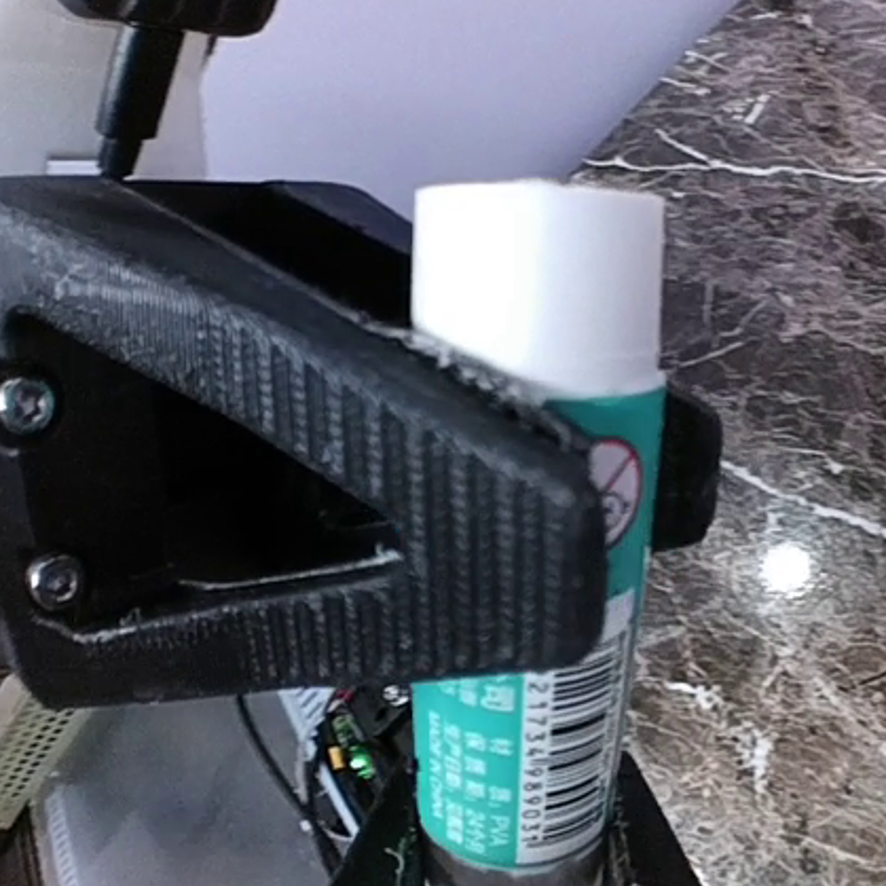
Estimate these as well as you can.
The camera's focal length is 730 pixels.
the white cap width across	0.02 meters.
